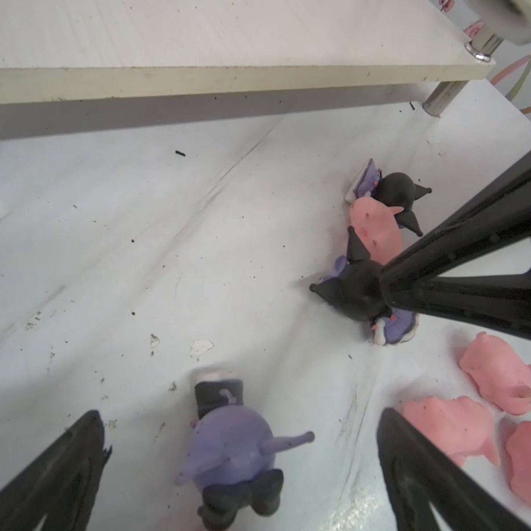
1. Between the purple figurine at 233,448 and the chrome leg at 486,41, which has the smaller pixel column number, counting from the image's left edge: the chrome leg at 486,41 or the purple figurine at 233,448?
the purple figurine
2. Does the chrome leg at 486,41 fail to be nearer the lens than the purple figurine at 233,448?
yes
3. Which way should the chrome leg at 486,41 slide to reach the farther side edge of the photo, left or right?
left
4. Suppose a radar at the camera lens pinged once. Would the echo off the chrome leg at 486,41 arrive before the echo off the purple figurine at 233,448?
no
